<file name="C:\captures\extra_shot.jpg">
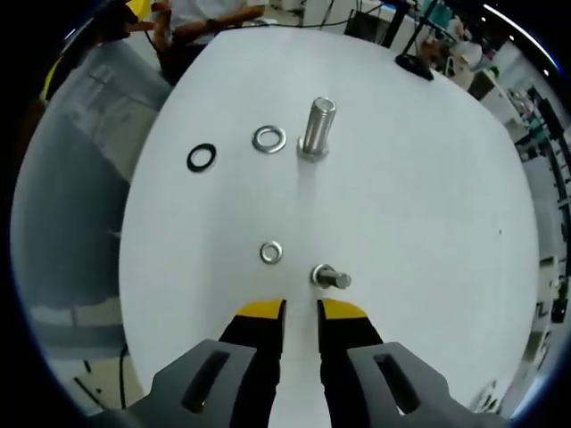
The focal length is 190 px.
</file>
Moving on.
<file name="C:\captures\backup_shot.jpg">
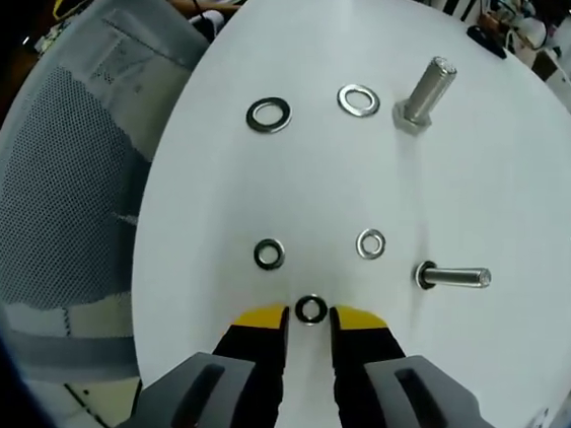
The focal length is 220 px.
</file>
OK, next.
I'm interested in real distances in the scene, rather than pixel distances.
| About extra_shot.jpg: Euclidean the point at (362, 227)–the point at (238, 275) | 118 millimetres |
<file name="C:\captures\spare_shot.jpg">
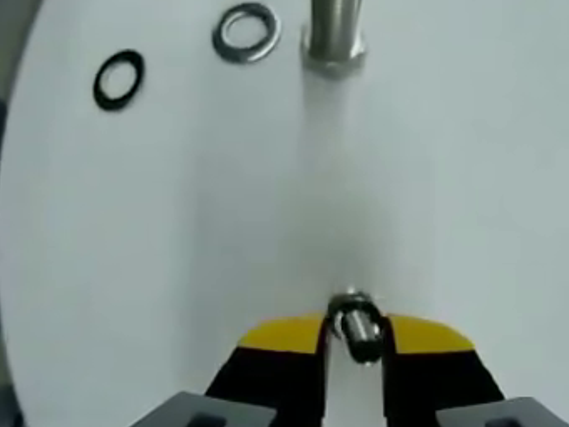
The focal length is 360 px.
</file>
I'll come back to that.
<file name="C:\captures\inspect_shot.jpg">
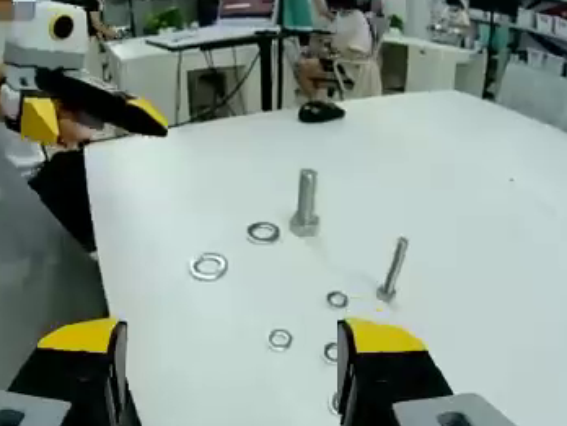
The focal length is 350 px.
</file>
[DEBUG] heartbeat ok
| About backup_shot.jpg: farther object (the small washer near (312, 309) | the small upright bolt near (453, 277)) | the small washer |
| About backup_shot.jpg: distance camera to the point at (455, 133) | 135 millimetres |
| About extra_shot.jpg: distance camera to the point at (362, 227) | 166 millimetres |
